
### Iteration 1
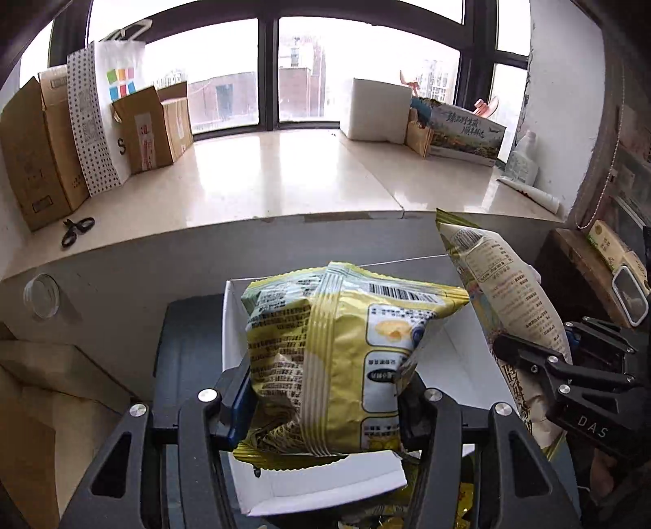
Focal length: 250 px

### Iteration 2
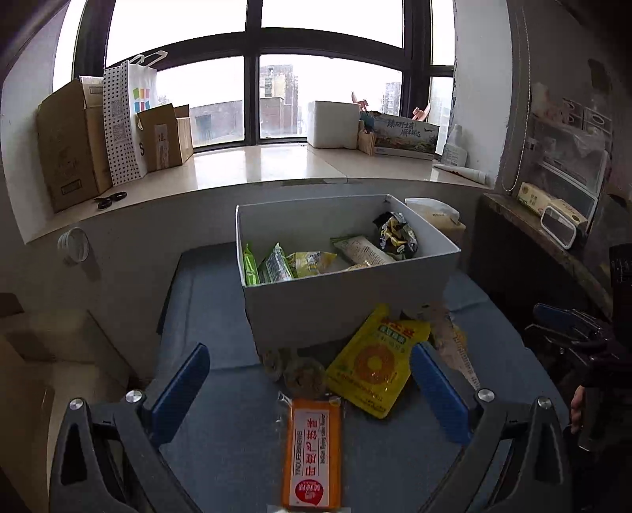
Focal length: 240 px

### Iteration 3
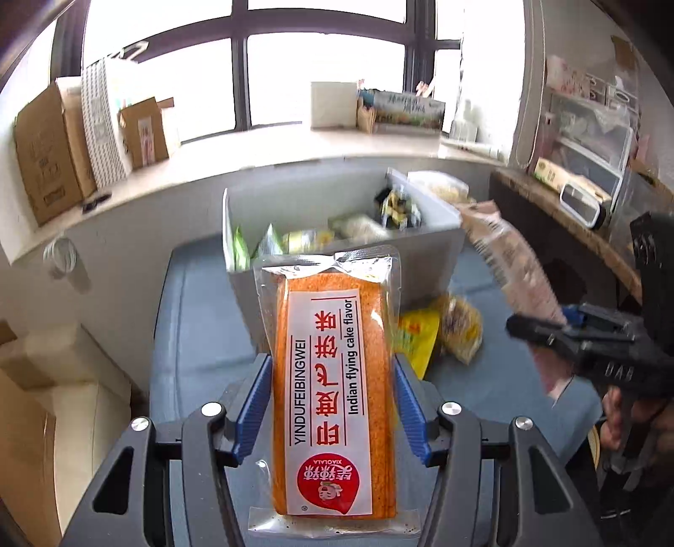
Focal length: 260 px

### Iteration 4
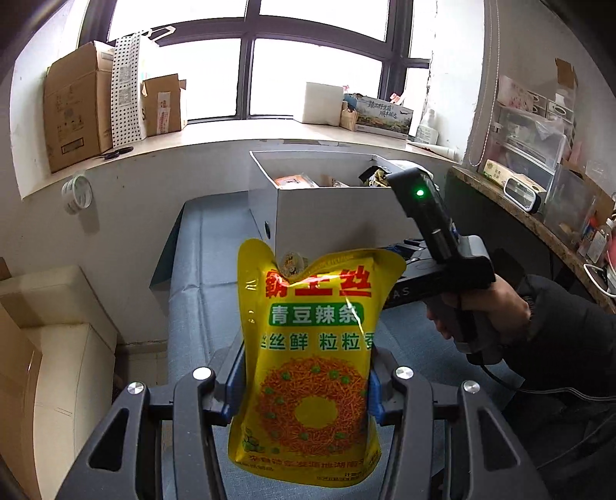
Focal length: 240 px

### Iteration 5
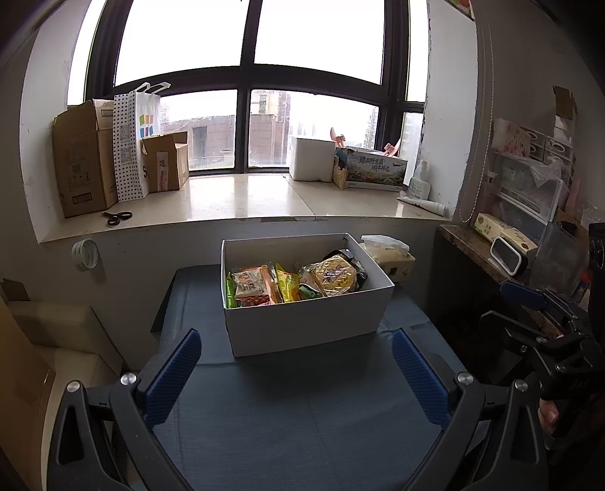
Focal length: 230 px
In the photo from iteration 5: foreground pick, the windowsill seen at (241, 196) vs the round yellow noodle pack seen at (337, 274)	The round yellow noodle pack
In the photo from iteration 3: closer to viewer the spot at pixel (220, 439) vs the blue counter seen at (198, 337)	The spot at pixel (220, 439)
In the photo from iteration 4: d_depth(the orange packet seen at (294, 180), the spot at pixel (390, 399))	324 millimetres
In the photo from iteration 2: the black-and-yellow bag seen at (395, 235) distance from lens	388 millimetres
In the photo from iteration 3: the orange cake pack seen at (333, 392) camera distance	94 millimetres
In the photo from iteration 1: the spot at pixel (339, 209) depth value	318 millimetres
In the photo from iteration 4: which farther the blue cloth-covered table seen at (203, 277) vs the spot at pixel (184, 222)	The spot at pixel (184, 222)
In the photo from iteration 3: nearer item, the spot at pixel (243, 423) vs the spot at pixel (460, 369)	The spot at pixel (243, 423)
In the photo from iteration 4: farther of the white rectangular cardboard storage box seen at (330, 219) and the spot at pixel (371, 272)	The white rectangular cardboard storage box seen at (330, 219)
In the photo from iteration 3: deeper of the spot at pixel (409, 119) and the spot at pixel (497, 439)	The spot at pixel (409, 119)
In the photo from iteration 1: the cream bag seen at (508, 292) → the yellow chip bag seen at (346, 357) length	125 millimetres
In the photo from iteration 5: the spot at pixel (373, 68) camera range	825 millimetres
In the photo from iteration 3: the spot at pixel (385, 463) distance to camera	78 millimetres
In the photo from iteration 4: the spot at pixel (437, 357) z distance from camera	237 millimetres
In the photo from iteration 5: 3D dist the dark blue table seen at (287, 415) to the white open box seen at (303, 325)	148 millimetres
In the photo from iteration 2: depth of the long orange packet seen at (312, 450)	192 millimetres
